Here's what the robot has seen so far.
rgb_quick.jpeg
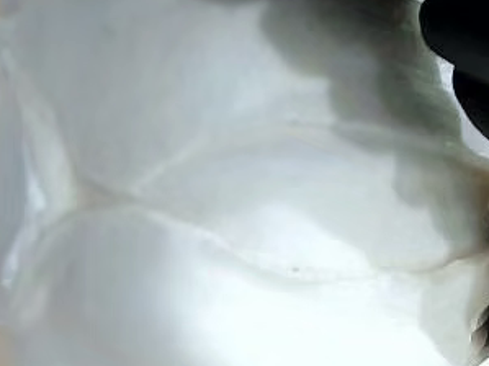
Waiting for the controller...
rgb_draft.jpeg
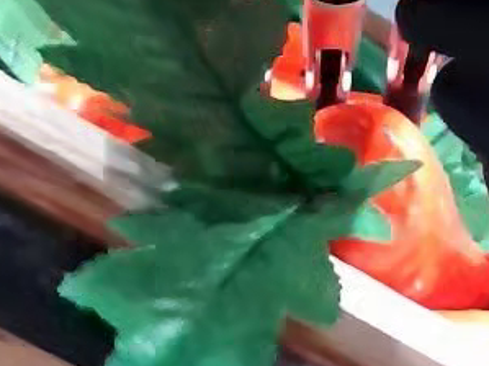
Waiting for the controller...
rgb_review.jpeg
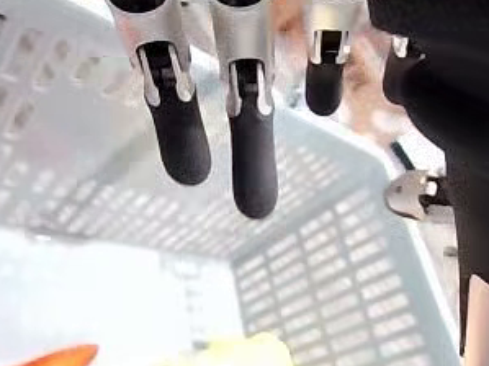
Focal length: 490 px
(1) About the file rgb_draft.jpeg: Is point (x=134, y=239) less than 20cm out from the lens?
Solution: yes
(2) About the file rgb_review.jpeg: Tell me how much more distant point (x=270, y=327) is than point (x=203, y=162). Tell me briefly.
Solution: It's 25.2cm deeper.
